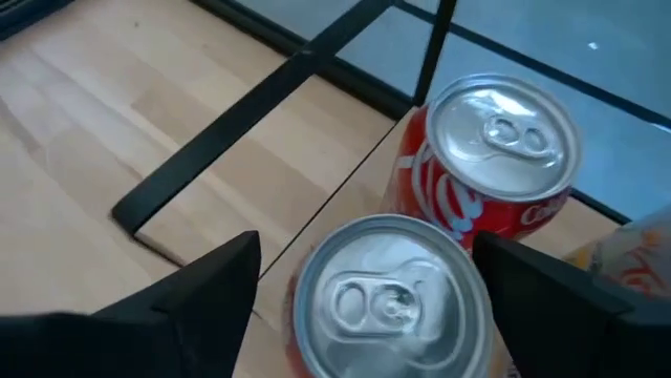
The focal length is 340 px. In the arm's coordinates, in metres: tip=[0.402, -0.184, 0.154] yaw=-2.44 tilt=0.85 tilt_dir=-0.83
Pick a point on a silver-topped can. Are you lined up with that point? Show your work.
Silver-topped can: pixel (393, 299)
Spot straight below the gripper: (368, 248)
Error right in the image ≈ 0.006 m
Error up in the image ≈ -0.018 m
Image right, in the arm's axes = (cos(yaw), sin(yaw)) = (cos(-2.44), sin(-2.44)) = (-0.764, -0.645)
Image up, in the arm's axes = (-sin(yaw), cos(yaw)) = (0.645, -0.764)
Move = error right × image right + error up × image up = 0.006 × (-0.764, -0.645) + (-0.018) × (0.645, -0.764) = (-0.016, 0.010) m
Target = tip + move = (0.402, -0.184) + (-0.016, 0.010) = (0.386, -0.174) m
Distance to move = √((-0.016)² + 0.010²) = 0.019 m
Lined up (within 0.02 m)? 0.019 < 0.02, so yes
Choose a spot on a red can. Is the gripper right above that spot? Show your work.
Red can: pixel (493, 158)
Spot straight below the gripper: (368, 248)
Error right in the image ≈ 0.044 m
Error up in the image ≈ 0.030 m
Image right, in the arm's axes = (cos(yaw), sin(yaw)) = (cos(-2.44), sin(-2.44)) = (-0.764, -0.645)
Image up, in the arm's axes = (-sin(yaw), cos(yaw)) = (0.645, -0.764)
Move = error right × image right + error up × image up = 0.044 × (-0.764, -0.645) + 0.030 × (0.645, -0.764) = (-0.014, -0.051) m
Target = tip + move = (0.402, -0.184) + (-0.014, -0.051) = (0.388, -0.235) m
Distance to move = √((-0.014)² + (-0.051)²) = 0.053 m
Lined up (within 0.02 m)? 0.053 ≥ 0.02, so no
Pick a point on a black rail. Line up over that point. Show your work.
Black rail: pixel (210, 137)
Spot straight below the gripper: (368, 248)
Error right in the image ≈ -0.049 m
Error up in the image ≈ 0.030 m
Image right, in the arm's axes = (cos(yaw), sin(yaw)) = (cos(-2.44), sin(-2.44)) = (-0.764, -0.645)
Image up, in the arm's axes = (-sin(yaw), cos(yaw)) = (0.645, -0.764)
Move = error right × image right + error up × image up = -0.049 × (-0.764, -0.645) + 0.030 × (0.645, -0.764) = (0.057, 0.009) m
Target = tip + move = (0.402, -0.184) + (0.057, 0.009) = (0.459, -0.175) m
Distance to move = √(0.057² + 0.009²) = 0.058 m
Already lined up (within 0.02 m)? 0.058 ≥ 0.02, so no
